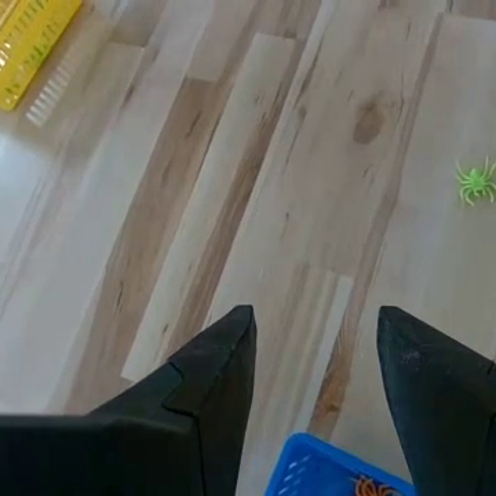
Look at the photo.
the light green spider trinket at (478, 188) forward offset from the gripper tips along the gripper's axis: 19 cm
sideways alignment to the light green spider trinket at (478, 188): 12 cm right
the blue basket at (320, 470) offset from the gripper tips along pointing direction: 11 cm
